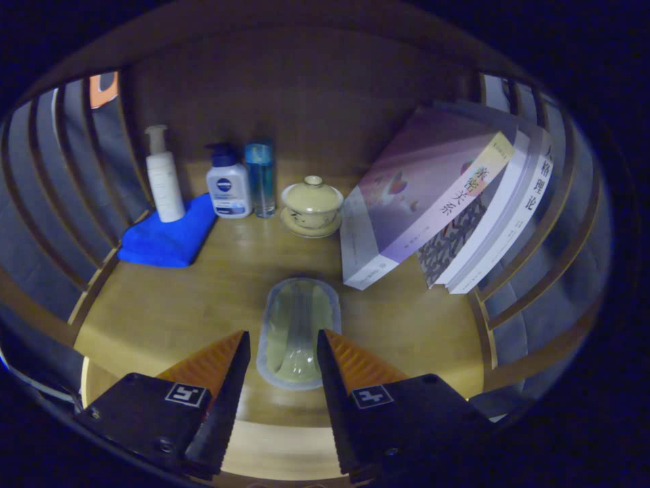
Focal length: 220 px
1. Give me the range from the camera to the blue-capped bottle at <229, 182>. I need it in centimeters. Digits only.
26.3
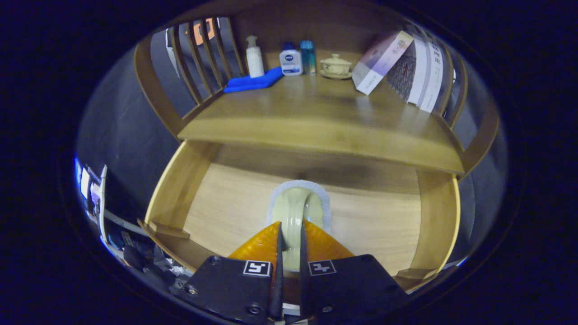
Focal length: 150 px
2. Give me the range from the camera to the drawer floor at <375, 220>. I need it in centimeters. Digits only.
21.2
